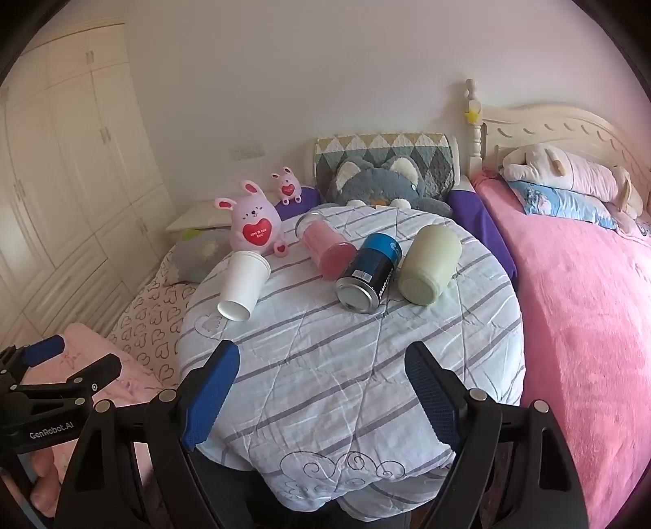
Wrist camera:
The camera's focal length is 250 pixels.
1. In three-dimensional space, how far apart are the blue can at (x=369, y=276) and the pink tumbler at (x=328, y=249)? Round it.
9 cm
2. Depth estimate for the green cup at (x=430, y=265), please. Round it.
30 cm
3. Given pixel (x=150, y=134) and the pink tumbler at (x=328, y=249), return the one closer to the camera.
The pink tumbler at (x=328, y=249)
